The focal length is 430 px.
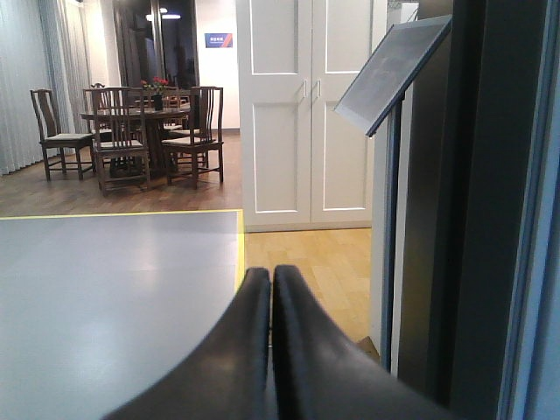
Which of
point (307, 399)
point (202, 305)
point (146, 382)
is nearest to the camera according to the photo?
point (307, 399)

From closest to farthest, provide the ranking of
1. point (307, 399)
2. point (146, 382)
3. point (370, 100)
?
point (307, 399), point (370, 100), point (146, 382)

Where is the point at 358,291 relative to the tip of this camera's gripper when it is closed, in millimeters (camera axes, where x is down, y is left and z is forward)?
(461, -433, 2001)

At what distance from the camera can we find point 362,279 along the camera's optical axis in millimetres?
2242

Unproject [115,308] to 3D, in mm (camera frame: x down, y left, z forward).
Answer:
(554, 736, 2060)

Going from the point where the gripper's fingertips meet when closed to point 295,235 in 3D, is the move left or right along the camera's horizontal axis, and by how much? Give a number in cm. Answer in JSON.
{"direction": "right", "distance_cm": 17.0}

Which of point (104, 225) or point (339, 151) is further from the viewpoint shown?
point (104, 225)

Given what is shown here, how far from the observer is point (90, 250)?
277.8 centimetres

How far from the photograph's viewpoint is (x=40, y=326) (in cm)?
194.4

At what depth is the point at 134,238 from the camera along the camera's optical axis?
116.29 inches

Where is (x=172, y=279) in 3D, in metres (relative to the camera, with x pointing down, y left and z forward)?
(0.472, 0.522, 2.320)

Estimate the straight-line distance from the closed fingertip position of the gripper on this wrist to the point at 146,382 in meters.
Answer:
1.624

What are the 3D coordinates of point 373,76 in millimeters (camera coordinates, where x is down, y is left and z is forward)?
(-219, -195, 818)

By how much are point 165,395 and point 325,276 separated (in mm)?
2289

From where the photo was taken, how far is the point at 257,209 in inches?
115.99

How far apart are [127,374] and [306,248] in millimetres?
1362

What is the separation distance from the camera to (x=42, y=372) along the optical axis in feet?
5.359

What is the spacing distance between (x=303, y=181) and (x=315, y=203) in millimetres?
176

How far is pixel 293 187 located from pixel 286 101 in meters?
0.577

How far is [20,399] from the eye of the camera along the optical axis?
149.4cm

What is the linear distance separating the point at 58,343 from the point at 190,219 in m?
1.561

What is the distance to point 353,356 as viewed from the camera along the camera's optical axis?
2.97 inches

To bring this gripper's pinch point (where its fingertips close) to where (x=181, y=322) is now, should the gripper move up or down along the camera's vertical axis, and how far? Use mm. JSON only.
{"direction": "down", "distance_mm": 546}

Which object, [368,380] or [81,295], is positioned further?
[81,295]

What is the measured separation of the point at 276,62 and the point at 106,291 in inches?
64.77

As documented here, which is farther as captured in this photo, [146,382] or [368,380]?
[146,382]

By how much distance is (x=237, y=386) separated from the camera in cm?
6.5
